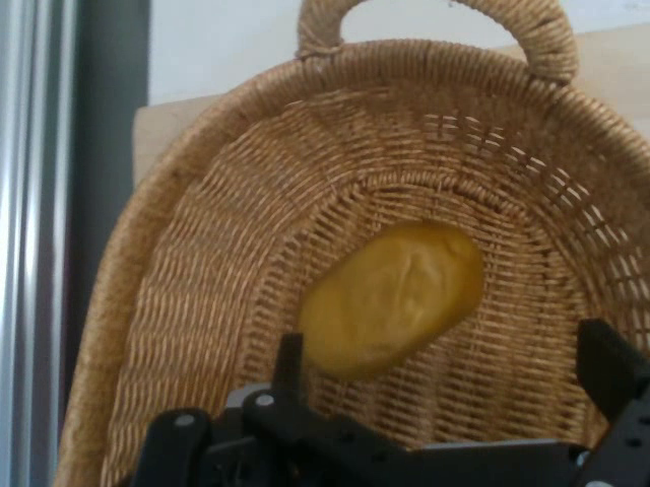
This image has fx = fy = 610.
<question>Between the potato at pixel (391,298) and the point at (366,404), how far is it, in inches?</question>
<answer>3.1 inches</answer>
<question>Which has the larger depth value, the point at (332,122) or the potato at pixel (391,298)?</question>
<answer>the point at (332,122)</answer>
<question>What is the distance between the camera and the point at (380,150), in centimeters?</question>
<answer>30.9 centimeters</answer>
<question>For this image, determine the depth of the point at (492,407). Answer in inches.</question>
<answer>11.3 inches</answer>
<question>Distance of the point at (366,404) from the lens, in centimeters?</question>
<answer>30.6 centimeters</answer>
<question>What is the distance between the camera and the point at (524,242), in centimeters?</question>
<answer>29.0 centimeters</answer>
